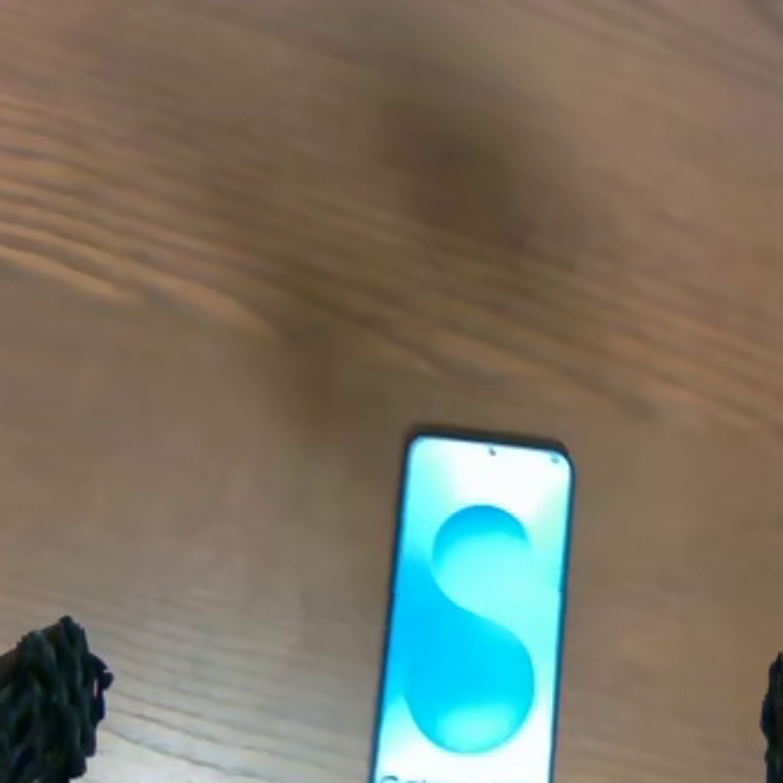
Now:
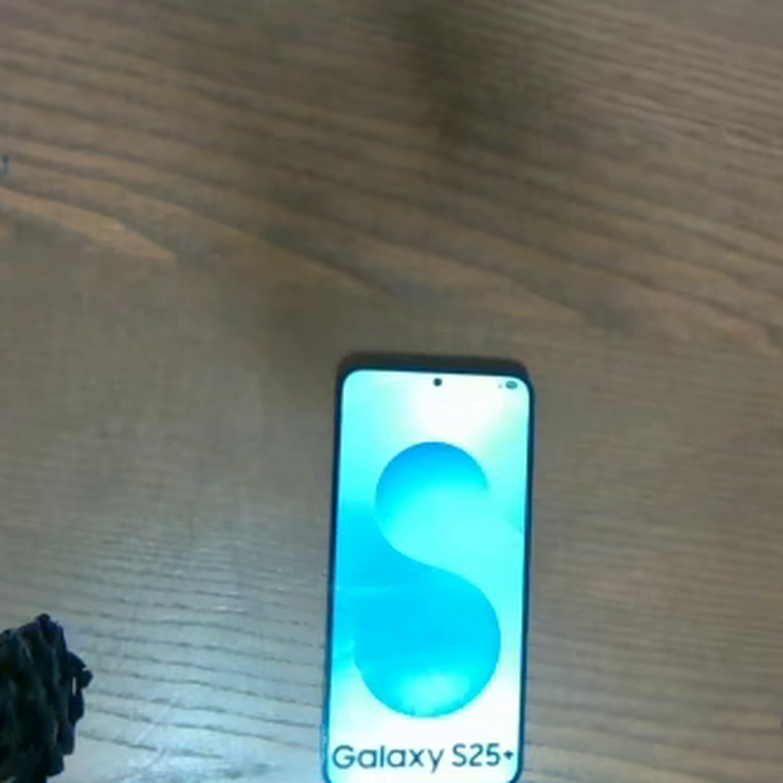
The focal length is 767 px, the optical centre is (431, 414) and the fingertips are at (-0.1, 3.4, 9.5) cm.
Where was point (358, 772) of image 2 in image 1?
out of view
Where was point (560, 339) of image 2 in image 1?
[596, 424]
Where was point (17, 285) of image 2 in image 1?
[144, 347]
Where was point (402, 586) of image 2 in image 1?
[452, 632]
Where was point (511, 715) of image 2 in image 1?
[542, 759]
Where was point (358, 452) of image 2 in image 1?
[420, 509]
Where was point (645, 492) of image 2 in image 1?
[665, 564]
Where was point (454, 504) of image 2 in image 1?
[500, 561]
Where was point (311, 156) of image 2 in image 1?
[400, 259]
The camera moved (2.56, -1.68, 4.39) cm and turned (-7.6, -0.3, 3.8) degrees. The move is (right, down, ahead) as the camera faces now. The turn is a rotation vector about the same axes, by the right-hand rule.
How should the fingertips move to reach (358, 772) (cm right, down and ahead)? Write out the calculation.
Same point in image 1: out of view, so can't triangulate
Depth: about 27.9 cm
Right of the camera = (x - centre x) * depth / focal length = (358 - 431) * 27.9 / 767 = -2.7 cm
Down from the camera = (y - centre y) * depth / focal length = (772 - 414) * 27.9 / 767 = 13.0 cm
Offset = (right, down, depth) - fingertips = (-2.7, 13.0, 27.9) - (-0.1, 3.4, 9.5) = (-2.6, 9.6, 18.4) cm
Between the fingers? no
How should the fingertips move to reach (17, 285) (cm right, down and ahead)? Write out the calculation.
Same point in image 1: (144, 347)
Lens distortion: small
Without the rotation = (144, 347) rotated by (7.6, 0.3, -3.8) degrees = (136, 263)
Disparity in x = 136 - 17 = 119 px
Pixels from centre = 136 - 431 = -295 px
Depth = (focal length * move right - pixels from centre * move ahead) / disparity = (767 * 2.56 - (-295) * 4.39) / 119 = (1963.52 - (-1295.05)) / 119 = 3258.57 / 119 = 27.4 cm
Right of the camera = (x - centre x) * depth / focal length = (17 - 431) * 27.4 / 767 = -14.8 cm
Down from the camera = (y - centre y) * depth / focal length = (285 - 414) * 27.4 / 767 = -4.6 cm
Offset = (right, down, depth) - fingertips = (-14.8, -4.6, 27.4) - (-0.1, 3.4, 9.5) = (-14.7, -8.0, 17.9) cm
Between the fingers? no
